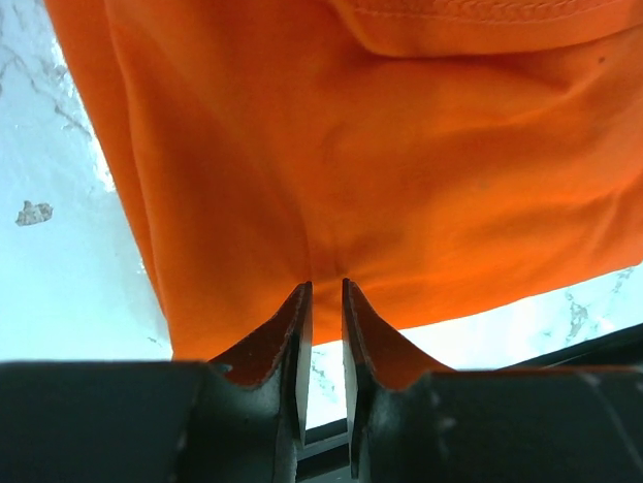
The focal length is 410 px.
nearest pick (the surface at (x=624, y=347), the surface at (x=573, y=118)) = surface at (x=573, y=118)
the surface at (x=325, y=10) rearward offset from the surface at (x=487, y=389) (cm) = 7.4
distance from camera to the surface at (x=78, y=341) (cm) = 15.0
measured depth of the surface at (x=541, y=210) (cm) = 15.6
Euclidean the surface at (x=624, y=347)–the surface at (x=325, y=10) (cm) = 28.7
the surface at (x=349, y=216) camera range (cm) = 14.0
